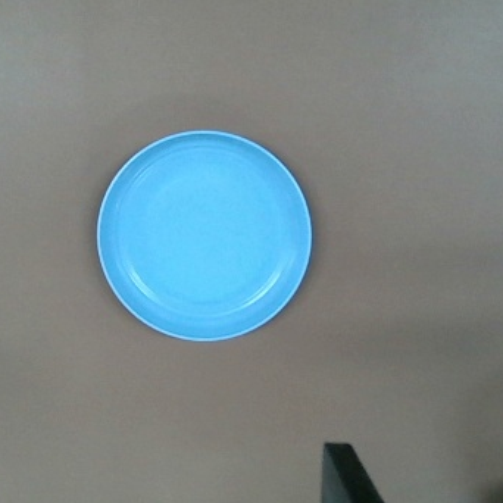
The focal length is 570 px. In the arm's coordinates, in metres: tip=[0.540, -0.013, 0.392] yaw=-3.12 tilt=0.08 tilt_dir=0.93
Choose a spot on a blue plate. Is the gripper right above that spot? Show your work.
Blue plate: pixel (205, 224)
Going straight down, the gripper lands at: (201, 241)
Offset right in the image: about 0.004 m
Offset up in the image: about 0.016 m
Image right, in the arm's axes = (cos(yaw), sin(yaw)) = (cos(-3.12), sin(-3.12)) = (-1.000, -0.022)
Image up, in the arm's axes = (-sin(yaw), cos(yaw)) = (0.022, -1.000)
Move = offset right * image right + offset up * image up = 0.004 * (-1.000, -0.022) + 0.016 * (0.022, -1.000) = (-0.004, -0.016) m
Target = tip + move = (0.540, -0.013) + (-0.004, -0.016) = (0.536, -0.029) m
Distance to move = sqrt((-0.004)^2 + (-0.016)^2) = 0.016 m
Lined up (within 0.02 m)? 0.016 < 0.02, so yes
